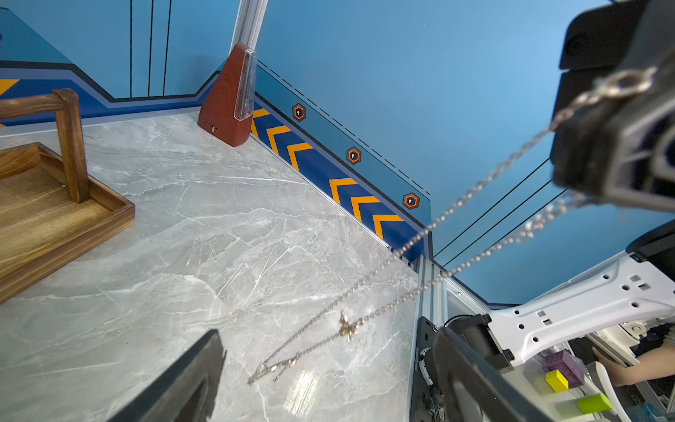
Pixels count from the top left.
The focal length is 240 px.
the brown wooden jewelry display stand at (62,213) lateral side vs the fingertips - left
the brown wooden jewelry display stand at (62,213) forward separation from the fingertips along the gripper's pointing direction - 212 mm
